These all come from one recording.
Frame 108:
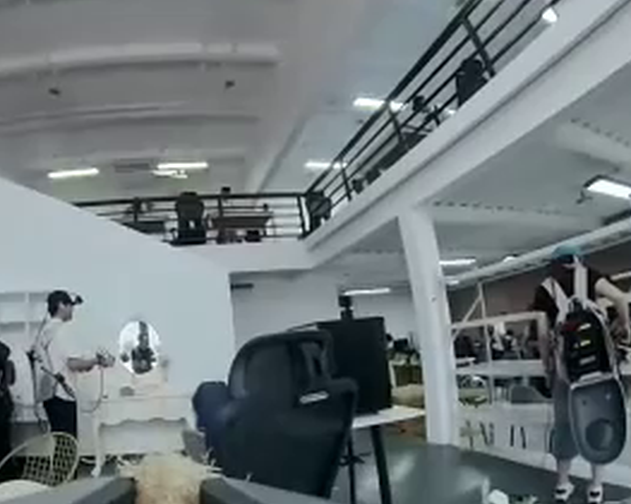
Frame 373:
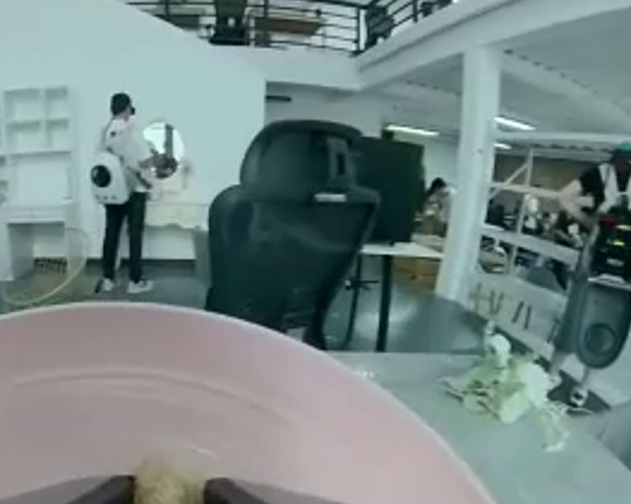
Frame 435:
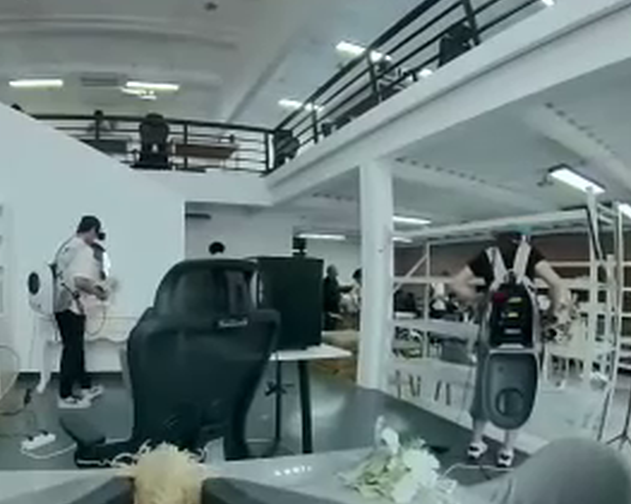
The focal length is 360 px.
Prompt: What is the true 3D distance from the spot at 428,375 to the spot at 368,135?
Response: 2.42 metres

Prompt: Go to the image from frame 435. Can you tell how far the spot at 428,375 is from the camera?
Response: 3.65 metres

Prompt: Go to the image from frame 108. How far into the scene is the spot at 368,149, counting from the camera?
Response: 4.74 metres

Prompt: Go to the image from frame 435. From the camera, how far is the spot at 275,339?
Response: 1.11 metres

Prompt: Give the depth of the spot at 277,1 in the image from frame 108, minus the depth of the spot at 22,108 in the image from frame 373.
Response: 2.37 metres

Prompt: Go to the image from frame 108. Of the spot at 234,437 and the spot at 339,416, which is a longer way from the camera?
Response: The spot at 339,416

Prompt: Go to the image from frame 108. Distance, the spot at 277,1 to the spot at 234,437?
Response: 5.70 metres

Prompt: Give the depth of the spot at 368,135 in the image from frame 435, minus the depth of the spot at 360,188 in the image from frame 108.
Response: -1.11 metres

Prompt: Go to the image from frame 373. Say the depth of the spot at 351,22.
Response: 4.97 metres

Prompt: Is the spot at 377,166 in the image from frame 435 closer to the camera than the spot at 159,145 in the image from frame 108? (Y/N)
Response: Y

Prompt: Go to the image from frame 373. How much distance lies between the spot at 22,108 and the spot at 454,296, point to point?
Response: 4.32 metres

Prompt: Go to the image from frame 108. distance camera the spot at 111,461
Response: 2.52 metres

